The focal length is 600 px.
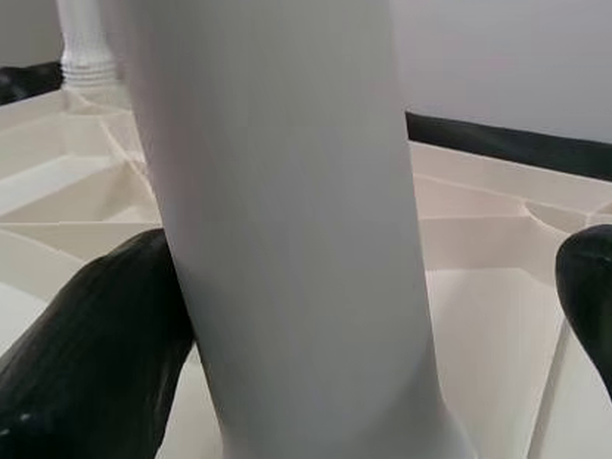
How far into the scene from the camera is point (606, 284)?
81 millimetres

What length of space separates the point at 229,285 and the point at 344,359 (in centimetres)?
1.8

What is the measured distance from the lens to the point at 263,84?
2.68 inches

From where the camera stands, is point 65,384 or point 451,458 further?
point 451,458

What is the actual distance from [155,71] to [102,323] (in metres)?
0.030

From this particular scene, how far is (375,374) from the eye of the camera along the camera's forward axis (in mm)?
84

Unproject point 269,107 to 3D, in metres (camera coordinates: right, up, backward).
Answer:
(-0.004, 0.014, -0.069)

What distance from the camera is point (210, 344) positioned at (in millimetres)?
85

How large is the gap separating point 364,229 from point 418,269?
0.013 meters

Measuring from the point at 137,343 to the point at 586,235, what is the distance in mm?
64

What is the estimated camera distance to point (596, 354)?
0.083 meters

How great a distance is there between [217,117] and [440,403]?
0.189 ft

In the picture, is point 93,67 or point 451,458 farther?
point 93,67

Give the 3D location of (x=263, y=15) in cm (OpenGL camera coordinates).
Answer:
(-0.5, 2.4, -6.5)

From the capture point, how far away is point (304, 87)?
69mm

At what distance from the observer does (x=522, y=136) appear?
54.0 cm

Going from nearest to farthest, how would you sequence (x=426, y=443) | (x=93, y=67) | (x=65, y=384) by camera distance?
(x=65, y=384) → (x=426, y=443) → (x=93, y=67)

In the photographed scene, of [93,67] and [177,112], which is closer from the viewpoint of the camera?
[177,112]

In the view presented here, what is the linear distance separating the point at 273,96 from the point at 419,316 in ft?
0.126

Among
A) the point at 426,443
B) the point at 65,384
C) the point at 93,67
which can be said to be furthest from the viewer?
the point at 93,67

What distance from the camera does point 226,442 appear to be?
0.314 feet

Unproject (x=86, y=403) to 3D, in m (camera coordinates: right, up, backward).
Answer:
(-0.022, -0.018, -0.064)

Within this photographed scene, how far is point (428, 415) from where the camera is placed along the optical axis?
0.301 ft
